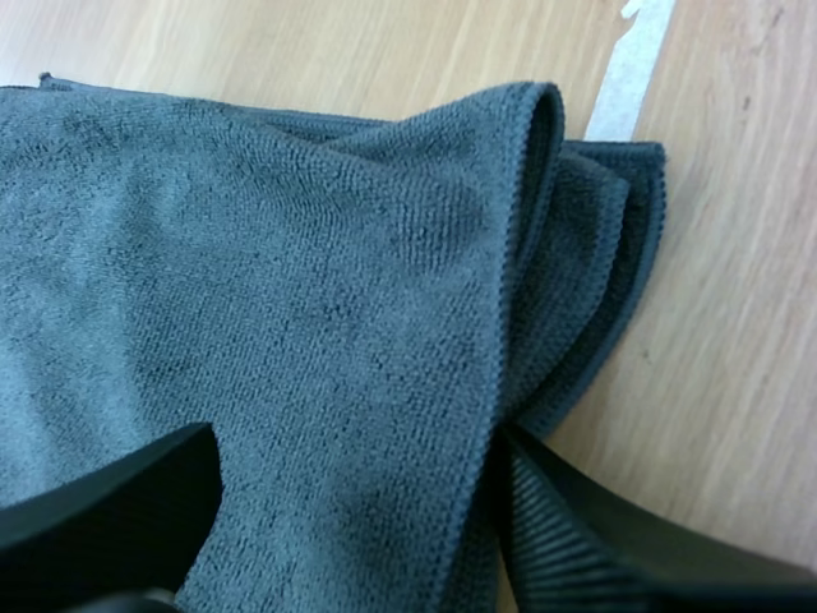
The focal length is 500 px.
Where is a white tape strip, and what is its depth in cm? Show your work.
Pixel: (633, 58)
Endpoints: (609, 64), (650, 76)
Size in the image = √((650 - 609)² + (76 - 64)²) = 43 px
Physical size ≈ 1.1 cm
Depth = focal length · physical size / size in the image = 500 · 1.1 / 43 = 12.8 cm
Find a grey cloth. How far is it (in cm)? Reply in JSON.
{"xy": [350, 293], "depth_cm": 14.0}
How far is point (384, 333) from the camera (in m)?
0.131
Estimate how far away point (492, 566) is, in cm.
11.1
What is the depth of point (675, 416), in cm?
10.9
